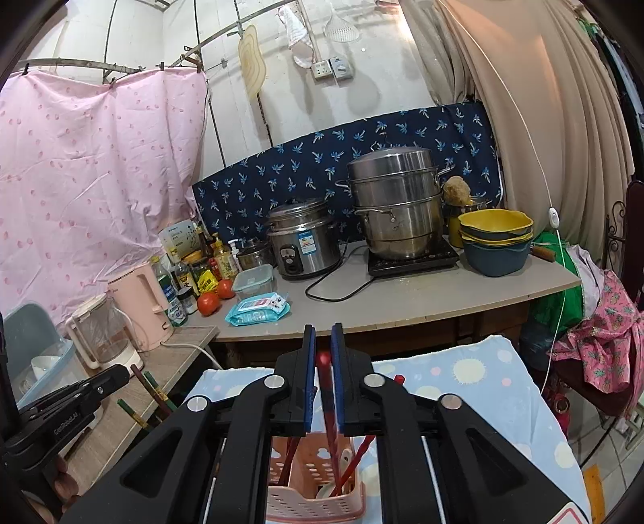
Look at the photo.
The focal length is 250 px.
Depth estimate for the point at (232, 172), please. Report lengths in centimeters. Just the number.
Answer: 107.7
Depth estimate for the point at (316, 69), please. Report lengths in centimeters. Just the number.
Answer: 87.8
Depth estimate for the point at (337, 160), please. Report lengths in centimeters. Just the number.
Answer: 97.4
